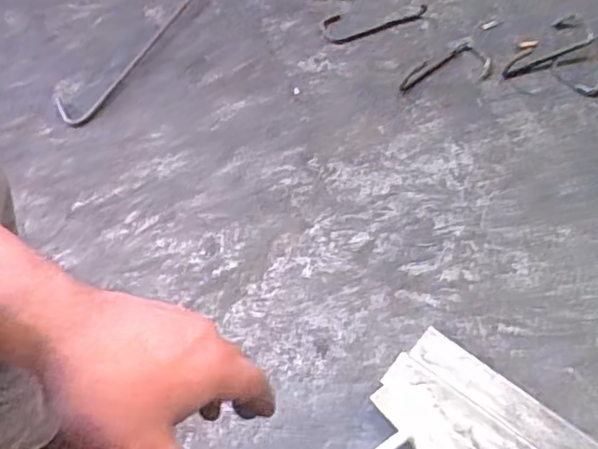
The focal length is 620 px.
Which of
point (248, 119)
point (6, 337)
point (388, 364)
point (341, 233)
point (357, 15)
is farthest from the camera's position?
point (357, 15)

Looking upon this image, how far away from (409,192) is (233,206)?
0.26 metres

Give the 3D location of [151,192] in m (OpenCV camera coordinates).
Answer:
(-0.218, -0.047, 0.910)

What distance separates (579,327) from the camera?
79.1 cm

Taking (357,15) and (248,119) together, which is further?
(357,15)

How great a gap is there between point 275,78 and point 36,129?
0.38m

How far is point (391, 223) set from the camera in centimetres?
87.6

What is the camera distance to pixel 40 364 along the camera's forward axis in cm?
29.9

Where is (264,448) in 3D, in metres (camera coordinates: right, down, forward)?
(-0.040, 0.263, 0.725)

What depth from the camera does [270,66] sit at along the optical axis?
1.01 meters

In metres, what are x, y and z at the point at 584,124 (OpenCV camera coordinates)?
(0.443, -0.155, 0.957)

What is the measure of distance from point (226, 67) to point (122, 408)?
0.79 meters

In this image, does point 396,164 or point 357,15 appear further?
point 357,15

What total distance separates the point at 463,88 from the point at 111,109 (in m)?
0.56

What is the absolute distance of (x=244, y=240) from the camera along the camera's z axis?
86.3 centimetres

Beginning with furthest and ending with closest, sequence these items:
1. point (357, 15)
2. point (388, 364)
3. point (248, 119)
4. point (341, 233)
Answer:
point (357, 15) > point (248, 119) > point (341, 233) > point (388, 364)

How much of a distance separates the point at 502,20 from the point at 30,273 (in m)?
0.95

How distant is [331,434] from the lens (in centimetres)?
72.4

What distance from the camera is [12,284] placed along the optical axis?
0.30 m

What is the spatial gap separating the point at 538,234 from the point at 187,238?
49.0 centimetres

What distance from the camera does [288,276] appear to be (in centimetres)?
83.8

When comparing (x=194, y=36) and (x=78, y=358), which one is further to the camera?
(x=194, y=36)

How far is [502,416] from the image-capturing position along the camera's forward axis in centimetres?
72.8
